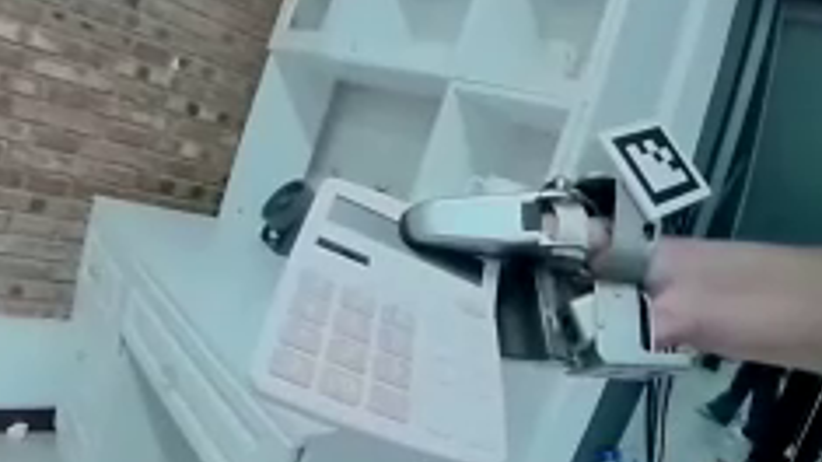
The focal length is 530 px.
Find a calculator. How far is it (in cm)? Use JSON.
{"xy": [372, 334], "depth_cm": 25.0}
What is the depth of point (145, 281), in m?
0.909
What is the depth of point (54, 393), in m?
1.362
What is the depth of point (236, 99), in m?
1.564
